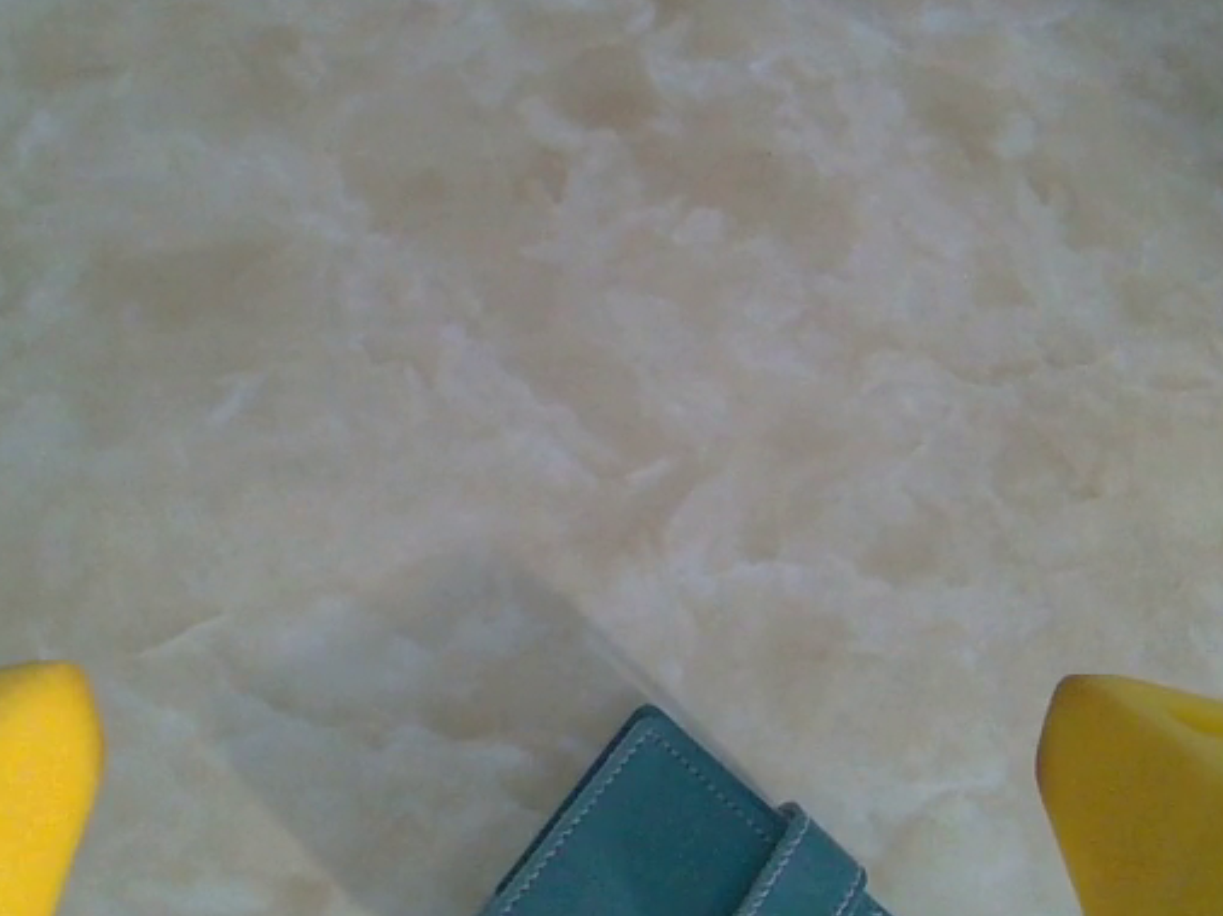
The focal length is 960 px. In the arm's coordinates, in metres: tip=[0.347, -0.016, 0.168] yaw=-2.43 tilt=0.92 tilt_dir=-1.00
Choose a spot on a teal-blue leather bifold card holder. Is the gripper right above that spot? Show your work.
Teal-blue leather bifold card holder: at (661, 854)
Spot straight below the gripper: (446, 785)
Offset right in the image ≈ 0.049 m
Offset up in the image ≈ -0.014 m
Image right, in the arm's axes = (cos(yaw), sin(yaw)) = (cos(-2.43), sin(-2.43)) = (-0.757, -0.653)
Image up, in the arm's axes = (-sin(yaw), cos(yaw)) = (0.653, -0.757)
Move = offset right · image right + offset up · image up = 0.049 · (-0.757, -0.653) + (-0.014) · (0.653, -0.757) = (-0.046, -0.021) m
Target = tip + move = (0.347, -0.016) + (-0.046, -0.021) = (0.301, -0.037) m
Distance to move = √((-0.046)² + (-0.021)²) = 0.051 m
Lined up (within 0.02 m)? 0.051 ≥ 0.02, so no
